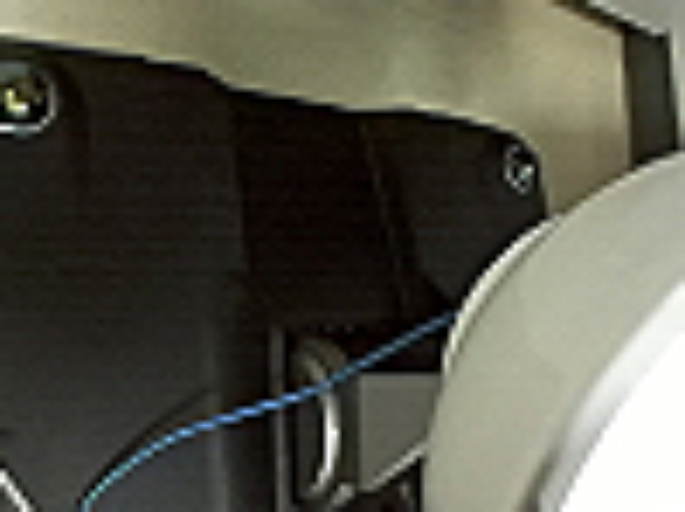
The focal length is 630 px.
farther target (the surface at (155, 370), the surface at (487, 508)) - The surface at (155, 370).
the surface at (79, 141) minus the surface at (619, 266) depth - 32 centimetres.
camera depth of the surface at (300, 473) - 45 centimetres.
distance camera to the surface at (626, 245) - 15 centimetres.
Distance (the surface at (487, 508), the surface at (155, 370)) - 36 centimetres.
